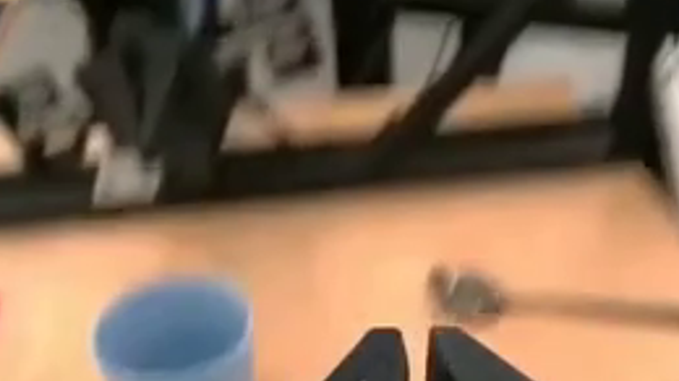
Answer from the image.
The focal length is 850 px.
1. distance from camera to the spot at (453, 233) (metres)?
0.633 m
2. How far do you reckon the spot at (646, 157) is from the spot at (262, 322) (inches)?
13.9 in
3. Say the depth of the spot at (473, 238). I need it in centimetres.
62.5 cm
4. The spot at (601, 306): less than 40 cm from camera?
no
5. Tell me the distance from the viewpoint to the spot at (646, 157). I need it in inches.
27.4 in
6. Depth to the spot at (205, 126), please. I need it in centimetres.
45.4 cm
